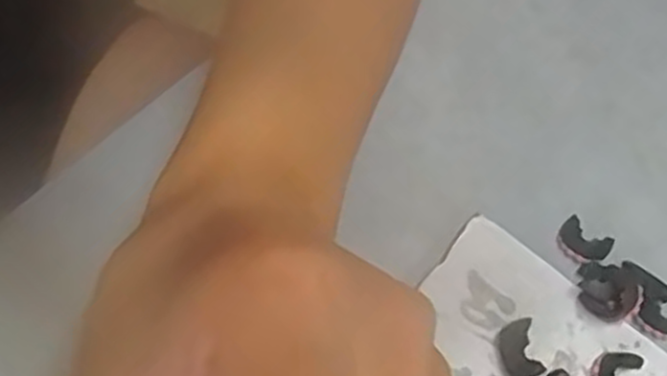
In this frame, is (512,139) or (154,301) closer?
(154,301)

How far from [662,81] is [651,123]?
23 mm

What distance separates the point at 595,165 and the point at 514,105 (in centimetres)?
3.5

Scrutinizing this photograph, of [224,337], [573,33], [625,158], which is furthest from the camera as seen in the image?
[573,33]

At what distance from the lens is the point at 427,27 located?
277 mm

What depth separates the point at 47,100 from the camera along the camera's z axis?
42.1cm

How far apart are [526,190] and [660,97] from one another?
0.067m

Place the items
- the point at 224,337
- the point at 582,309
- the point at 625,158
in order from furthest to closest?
the point at 625,158 → the point at 582,309 → the point at 224,337

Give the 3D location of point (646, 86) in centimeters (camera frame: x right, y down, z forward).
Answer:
(11.4, -3.7, 27.2)

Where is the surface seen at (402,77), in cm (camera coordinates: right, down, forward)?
(2.5, -3.9, 26.7)

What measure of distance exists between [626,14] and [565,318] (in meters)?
0.133

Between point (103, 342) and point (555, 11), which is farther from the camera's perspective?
point (555, 11)

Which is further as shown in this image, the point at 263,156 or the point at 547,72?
the point at 547,72

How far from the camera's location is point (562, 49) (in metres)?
0.279

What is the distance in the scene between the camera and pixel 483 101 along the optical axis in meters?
0.265

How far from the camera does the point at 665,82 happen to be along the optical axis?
0.897 ft

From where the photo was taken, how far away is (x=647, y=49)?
280 millimetres

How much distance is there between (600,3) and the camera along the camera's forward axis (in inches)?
11.50

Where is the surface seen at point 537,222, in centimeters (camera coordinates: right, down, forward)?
(6.6, 1.1, 24.4)

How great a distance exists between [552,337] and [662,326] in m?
0.033

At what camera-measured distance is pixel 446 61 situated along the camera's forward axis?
0.271 meters

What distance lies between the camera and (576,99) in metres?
0.267

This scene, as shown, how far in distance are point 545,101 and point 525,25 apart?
0.036m
